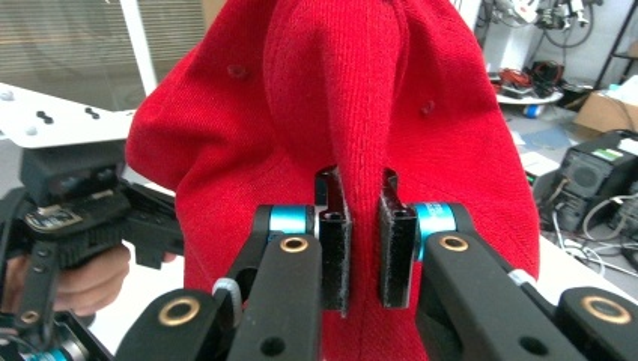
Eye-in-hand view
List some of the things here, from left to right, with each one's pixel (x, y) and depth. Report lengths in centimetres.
1. black electronic box: [590, 173]; 127.1 cm
2. cardboard box: [601, 113]; 203.9 cm

